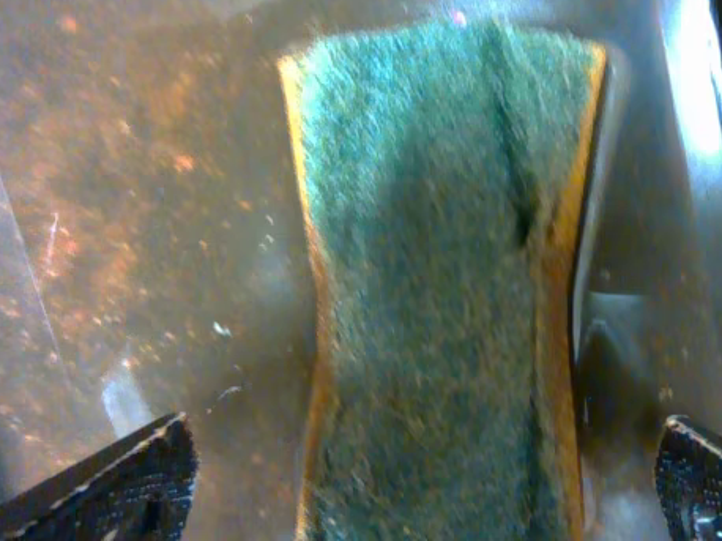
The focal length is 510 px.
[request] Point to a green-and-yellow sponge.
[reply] column 437, row 243
